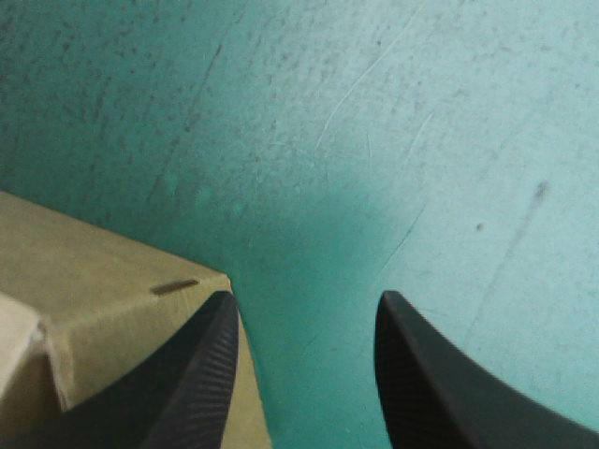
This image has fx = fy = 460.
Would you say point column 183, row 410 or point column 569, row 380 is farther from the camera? point column 569, row 380
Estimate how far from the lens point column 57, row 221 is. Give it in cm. 25
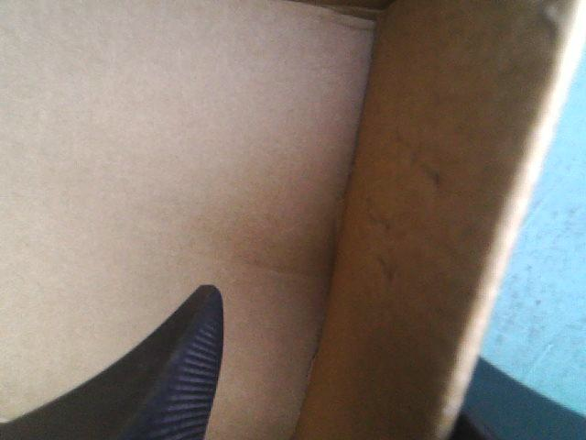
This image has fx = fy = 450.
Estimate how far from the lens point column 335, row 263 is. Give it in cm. 17
